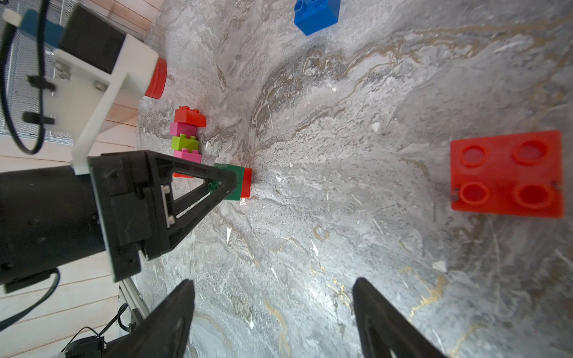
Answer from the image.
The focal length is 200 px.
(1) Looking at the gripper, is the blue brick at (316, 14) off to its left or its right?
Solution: right
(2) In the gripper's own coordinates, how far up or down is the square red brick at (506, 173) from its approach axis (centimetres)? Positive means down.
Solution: -5.1
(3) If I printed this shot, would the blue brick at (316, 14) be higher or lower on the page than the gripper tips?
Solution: Higher.
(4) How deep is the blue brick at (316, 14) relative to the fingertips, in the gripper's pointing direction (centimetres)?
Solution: 13.7
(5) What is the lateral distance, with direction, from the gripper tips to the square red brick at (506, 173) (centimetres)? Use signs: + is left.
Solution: -9.7
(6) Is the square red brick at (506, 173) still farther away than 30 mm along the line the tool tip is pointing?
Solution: No.
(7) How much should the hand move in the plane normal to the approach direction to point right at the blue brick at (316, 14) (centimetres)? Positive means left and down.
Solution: [-3.1, -12.5]
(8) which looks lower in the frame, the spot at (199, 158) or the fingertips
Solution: The fingertips.
